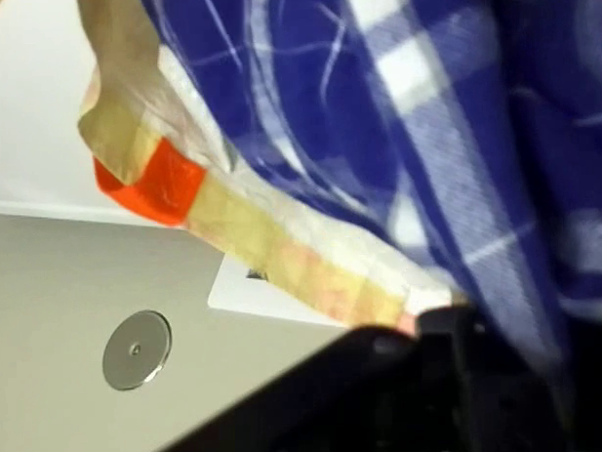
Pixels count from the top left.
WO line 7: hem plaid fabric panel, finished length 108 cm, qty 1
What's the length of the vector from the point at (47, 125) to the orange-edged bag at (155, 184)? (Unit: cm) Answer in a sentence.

The vector from the point at (47, 125) to the orange-edged bag at (155, 184) has a length of 50.3 cm.

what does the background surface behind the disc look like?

It's a plain, smooth grey surface.

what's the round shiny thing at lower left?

a flat metal disc

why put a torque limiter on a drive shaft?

It slips or disconnects on overload so the drivetrain isn't damaged.

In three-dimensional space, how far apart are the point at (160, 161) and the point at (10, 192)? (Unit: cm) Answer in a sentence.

The actual distance between the point at (160, 161) and the point at (10, 192) is close to 75.1 cm.

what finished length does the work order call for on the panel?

The finished length is 108 cm.

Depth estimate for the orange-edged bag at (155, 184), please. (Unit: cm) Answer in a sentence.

From the lens, the orange-edged bag at (155, 184) is about 32.3 cm away.

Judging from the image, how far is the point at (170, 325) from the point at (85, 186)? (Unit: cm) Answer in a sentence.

The point at (170, 325) and the point at (85, 186) are 20.0 cm apart.

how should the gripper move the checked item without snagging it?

pinch a fold, lift slowly

